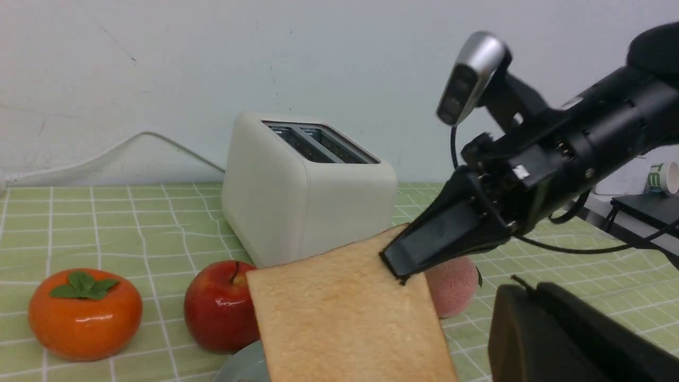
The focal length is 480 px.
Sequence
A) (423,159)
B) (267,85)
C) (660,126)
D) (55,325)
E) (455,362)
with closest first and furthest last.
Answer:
(660,126) → (55,325) → (455,362) → (267,85) → (423,159)

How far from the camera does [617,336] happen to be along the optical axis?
9.1 centimetres

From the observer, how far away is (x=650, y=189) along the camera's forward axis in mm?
1241

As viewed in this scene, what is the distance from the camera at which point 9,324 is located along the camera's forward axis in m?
0.41

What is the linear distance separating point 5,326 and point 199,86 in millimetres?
415

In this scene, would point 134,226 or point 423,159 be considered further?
point 423,159

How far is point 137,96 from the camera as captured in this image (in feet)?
2.23

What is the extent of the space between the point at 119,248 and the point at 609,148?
50.2 centimetres

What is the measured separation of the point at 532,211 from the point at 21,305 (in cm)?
43.8

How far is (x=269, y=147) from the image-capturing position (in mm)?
515

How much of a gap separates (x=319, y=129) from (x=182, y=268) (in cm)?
23.5

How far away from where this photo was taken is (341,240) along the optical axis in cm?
49.7

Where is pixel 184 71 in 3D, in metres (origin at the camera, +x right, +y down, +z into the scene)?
(-0.229, -0.181, 0.694)

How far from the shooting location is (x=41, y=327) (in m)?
0.37

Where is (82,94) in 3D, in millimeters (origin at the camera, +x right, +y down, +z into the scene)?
(-351, -138, 649)

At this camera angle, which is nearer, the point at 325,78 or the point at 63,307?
the point at 63,307

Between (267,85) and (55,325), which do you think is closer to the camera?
(55,325)

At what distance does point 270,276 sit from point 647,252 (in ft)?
3.19

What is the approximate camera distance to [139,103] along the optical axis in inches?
26.98

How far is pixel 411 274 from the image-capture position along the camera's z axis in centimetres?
29.3

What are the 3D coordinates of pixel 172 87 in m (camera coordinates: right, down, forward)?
(-0.246, -0.159, 0.696)

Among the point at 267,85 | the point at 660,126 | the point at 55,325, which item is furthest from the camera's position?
the point at 267,85

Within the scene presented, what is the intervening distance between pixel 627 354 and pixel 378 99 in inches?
31.36
